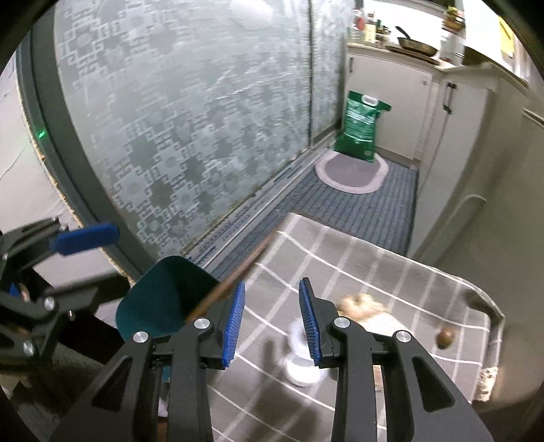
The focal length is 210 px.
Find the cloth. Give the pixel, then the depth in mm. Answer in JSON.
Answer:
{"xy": [390, 272], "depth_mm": 179}

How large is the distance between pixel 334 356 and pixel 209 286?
1.328ft

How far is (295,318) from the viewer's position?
171mm

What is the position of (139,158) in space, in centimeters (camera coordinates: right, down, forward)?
(-28.1, -15.0, 36.0)

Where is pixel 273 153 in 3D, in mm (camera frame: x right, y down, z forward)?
(6, -296, 779)

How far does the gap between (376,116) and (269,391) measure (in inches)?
53.45

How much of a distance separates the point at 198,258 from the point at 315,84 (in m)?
0.90

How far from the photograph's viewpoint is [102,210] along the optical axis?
32.1cm

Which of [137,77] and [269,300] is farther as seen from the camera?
[137,77]

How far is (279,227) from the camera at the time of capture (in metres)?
0.22

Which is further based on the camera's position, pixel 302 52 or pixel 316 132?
pixel 316 132

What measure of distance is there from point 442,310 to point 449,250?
41.4cm

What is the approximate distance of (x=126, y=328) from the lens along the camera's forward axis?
0.32 meters

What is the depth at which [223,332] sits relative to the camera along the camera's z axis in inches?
3.06

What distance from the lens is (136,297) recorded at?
1.225ft

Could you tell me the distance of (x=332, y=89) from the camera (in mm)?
1040

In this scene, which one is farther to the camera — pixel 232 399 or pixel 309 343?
pixel 232 399

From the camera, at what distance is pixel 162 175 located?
43.1 cm
